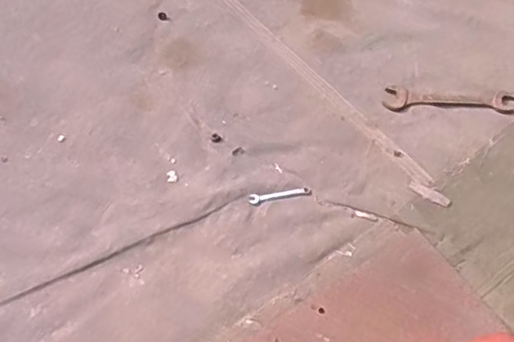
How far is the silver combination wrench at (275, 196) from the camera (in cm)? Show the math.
Edge pixels: (247, 201), (311, 192)
Actual size across the view: about 11.6 cm
Size in pixels = sqrt((311 - 247)^2 + (201 - 192)^2) = 65 px
Focal length: about 540 px
Distance from the camera = focal length * actual size / size in pixels = 540 * 11.6 / 65 = 96.4 cm
